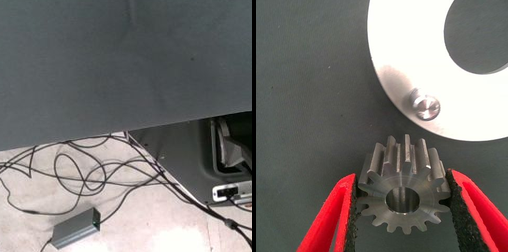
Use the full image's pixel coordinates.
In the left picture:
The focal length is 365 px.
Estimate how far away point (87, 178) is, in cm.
124.3
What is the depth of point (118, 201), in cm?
130.2
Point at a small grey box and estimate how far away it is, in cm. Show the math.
Pixel: (74, 229)
Opposite edges: (50, 241), (100, 217)
Apparent span = sqrt((100 - 50)^2 + (241 - 217)^2) = 55 px
Real span ≈ 20.5 cm
Distance from the camera = focal length * real span / apparent span = 365 * 20.5 / 55 = 136.0 cm
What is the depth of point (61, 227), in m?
1.346
